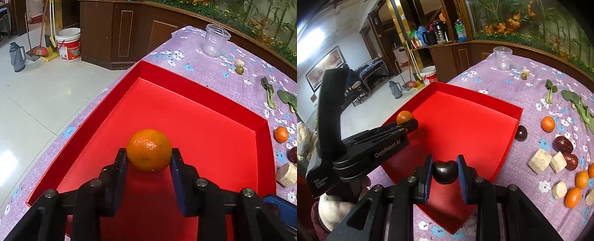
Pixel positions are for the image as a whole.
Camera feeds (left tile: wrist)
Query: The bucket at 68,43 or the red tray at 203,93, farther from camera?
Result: the bucket
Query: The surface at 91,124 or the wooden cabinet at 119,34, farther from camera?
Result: the wooden cabinet at 119,34
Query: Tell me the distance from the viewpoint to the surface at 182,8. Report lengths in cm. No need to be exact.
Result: 102 cm
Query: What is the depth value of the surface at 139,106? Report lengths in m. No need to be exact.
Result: 0.21 m
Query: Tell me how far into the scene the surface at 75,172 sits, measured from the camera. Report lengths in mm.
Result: 137 mm
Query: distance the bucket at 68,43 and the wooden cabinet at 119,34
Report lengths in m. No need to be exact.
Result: 0.59 m
